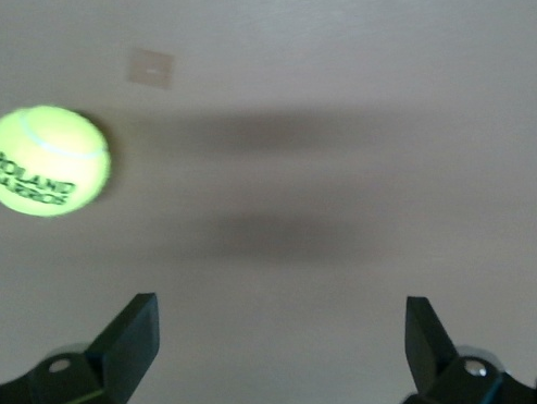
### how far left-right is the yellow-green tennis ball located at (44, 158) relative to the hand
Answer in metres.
Left by 0.141 metres.

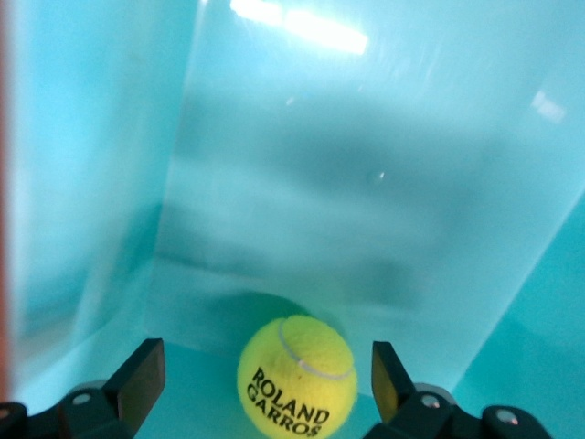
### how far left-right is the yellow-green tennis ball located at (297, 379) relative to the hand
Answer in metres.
Right by 0.012 metres.

